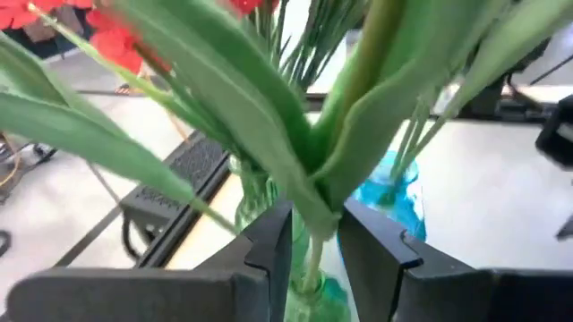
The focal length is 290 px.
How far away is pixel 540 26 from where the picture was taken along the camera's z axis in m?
0.105

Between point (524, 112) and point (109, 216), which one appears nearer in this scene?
point (524, 112)

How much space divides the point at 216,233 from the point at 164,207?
0.534m

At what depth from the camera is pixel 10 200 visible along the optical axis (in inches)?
78.52

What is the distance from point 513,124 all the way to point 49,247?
2.114 meters

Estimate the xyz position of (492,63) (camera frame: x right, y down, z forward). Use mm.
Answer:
(88, -43, 124)

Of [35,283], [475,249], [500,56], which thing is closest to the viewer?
[35,283]

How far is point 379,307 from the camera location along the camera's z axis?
70 millimetres

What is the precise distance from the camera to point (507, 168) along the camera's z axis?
0.396 meters

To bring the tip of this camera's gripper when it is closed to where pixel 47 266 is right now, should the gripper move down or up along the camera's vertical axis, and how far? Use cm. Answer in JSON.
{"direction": "down", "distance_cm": 51.4}

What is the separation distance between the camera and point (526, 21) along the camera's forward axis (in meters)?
0.108

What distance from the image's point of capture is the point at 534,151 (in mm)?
418

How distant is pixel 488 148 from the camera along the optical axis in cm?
43.4

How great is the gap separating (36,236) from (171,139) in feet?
3.588

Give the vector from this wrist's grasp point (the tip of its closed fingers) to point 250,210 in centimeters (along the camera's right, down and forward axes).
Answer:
(-4.4, 2.1, 14.1)

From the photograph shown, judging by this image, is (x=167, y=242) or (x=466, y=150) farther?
(x=466, y=150)

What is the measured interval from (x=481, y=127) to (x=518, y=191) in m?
0.159

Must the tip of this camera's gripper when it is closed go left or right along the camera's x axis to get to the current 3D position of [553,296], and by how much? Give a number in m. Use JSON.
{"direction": "right", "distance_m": 0.022}

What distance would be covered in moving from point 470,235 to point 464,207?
0.141ft

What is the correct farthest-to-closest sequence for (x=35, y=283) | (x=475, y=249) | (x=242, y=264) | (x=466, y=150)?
(x=466, y=150), (x=475, y=249), (x=242, y=264), (x=35, y=283)

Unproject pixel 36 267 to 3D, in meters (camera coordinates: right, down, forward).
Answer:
(-1.319, 0.543, 1.498)

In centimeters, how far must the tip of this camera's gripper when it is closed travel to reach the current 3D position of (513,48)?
10.3

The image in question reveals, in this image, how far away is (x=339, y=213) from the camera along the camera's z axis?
97mm

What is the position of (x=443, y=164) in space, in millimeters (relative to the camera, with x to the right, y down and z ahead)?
(223, 0, 417)

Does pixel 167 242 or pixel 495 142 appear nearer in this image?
pixel 167 242

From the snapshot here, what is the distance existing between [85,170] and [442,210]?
8.402 feet

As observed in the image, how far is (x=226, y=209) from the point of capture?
1.276 ft
